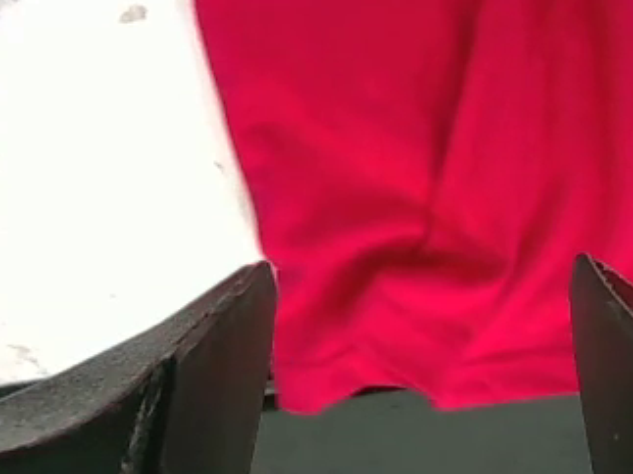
<question>What's the camera depth reading for the spot at <359, 265>, in m? Just the number.</question>
<answer>0.307</answer>
<question>0.5m: is the spot at <300, 402> farther than that from the camera?</question>
<answer>no</answer>
<question>Give the 3D distance separating the spot at <451, 49> and the spot at <214, 306>. (in m) Just the number.</question>
<answer>0.186</answer>
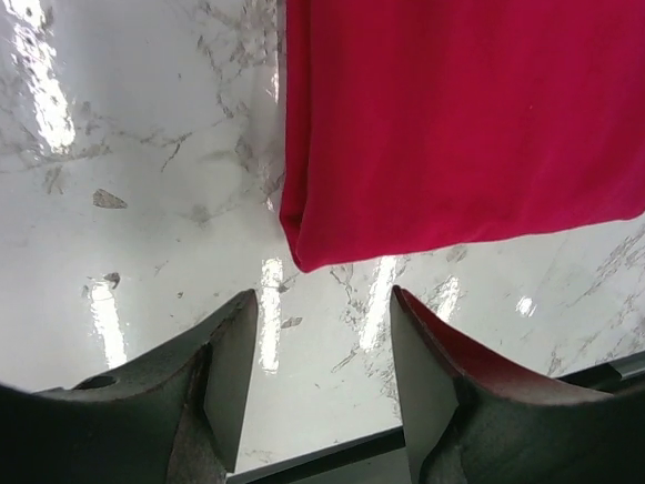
<question>What's the camera depth reading for the spot at <214, 387>, in m? Just the number.</question>
<answer>0.093</answer>
<question>0.05m: is the spot at <208, 411> farther than that from the camera?</question>
<answer>yes</answer>
<question>Give the 3D distance separating the spot at <214, 387> and the spot at <227, 400>. (in m) Just the number.</question>
<answer>0.013</answer>
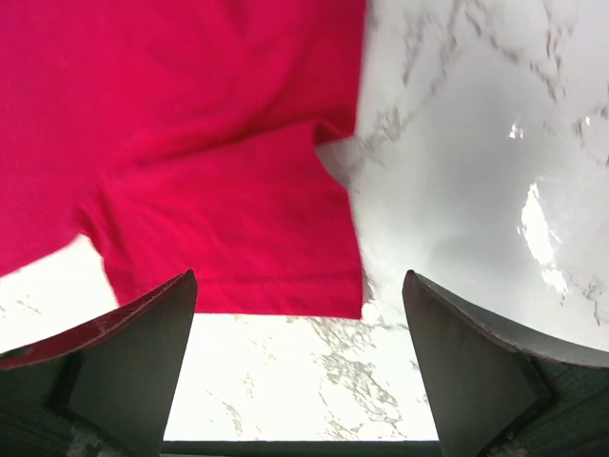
<question>What's the camera depth reading for the spot at <288, 16>, in m? Just the number.</question>
<answer>0.153</answer>
<question>0.076m: is the spot at <585, 241> farther than that from the camera?</question>
<answer>yes</answer>
<question>Give the 3D distance separating the spot at <501, 434> and the spot at <284, 203>. (in m) Just the number.</question>
<answer>0.128</answer>
